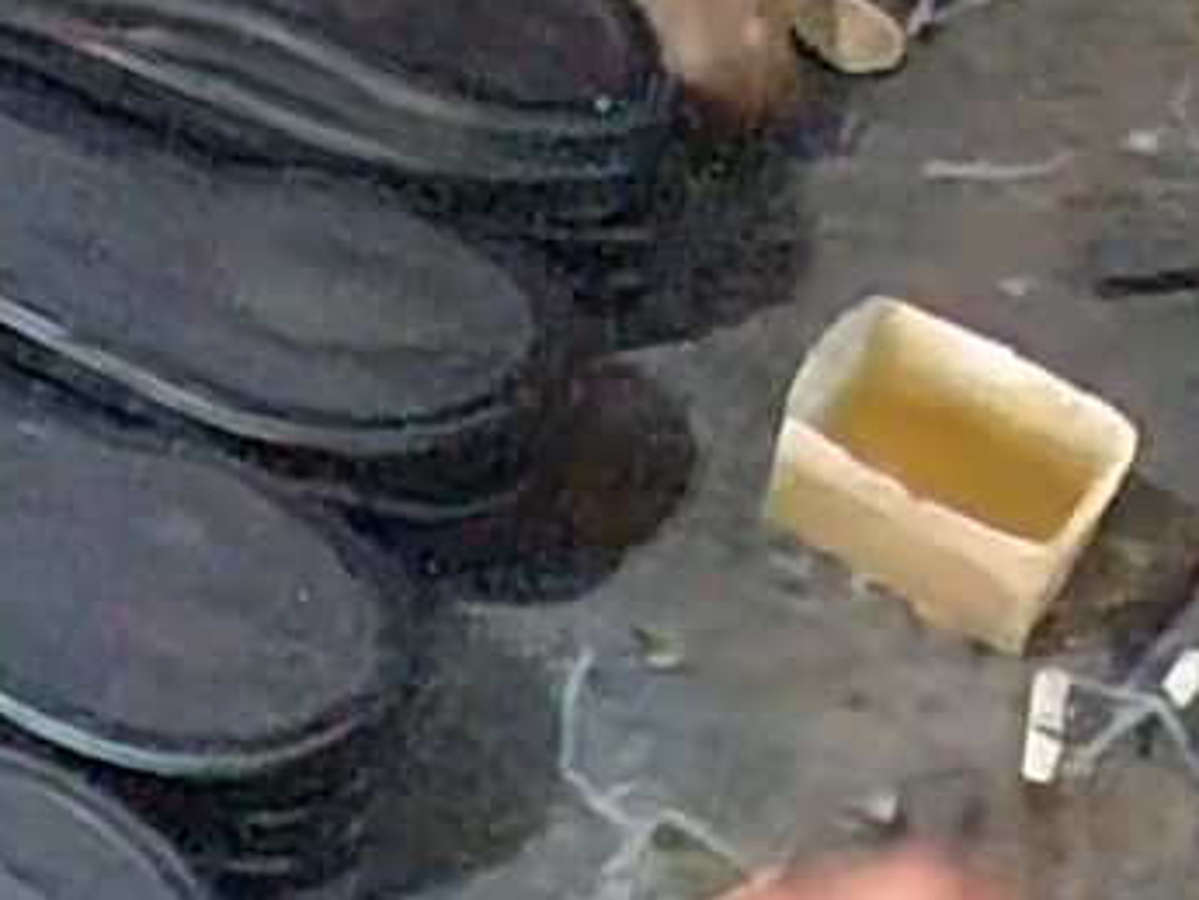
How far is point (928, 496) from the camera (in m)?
0.660
